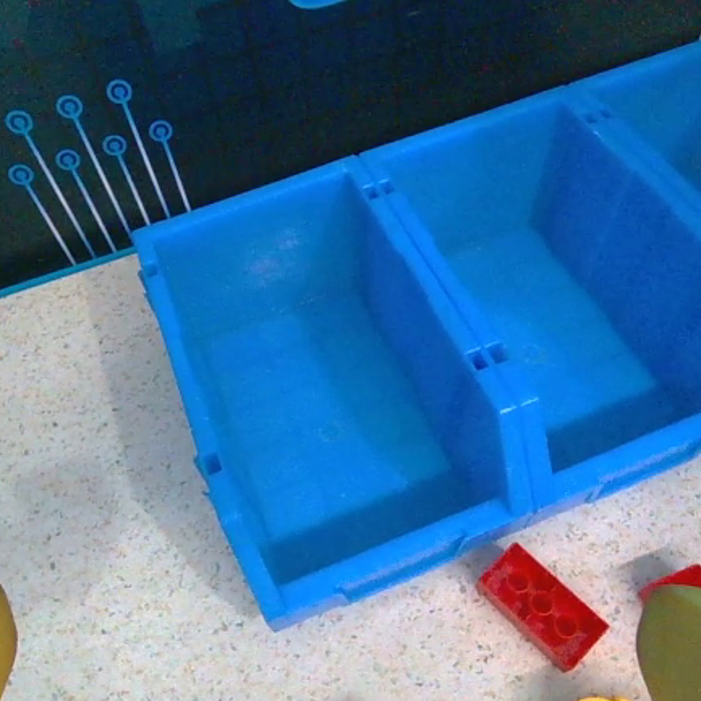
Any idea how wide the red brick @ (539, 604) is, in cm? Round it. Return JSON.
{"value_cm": 3}

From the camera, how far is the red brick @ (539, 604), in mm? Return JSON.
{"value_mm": 342}

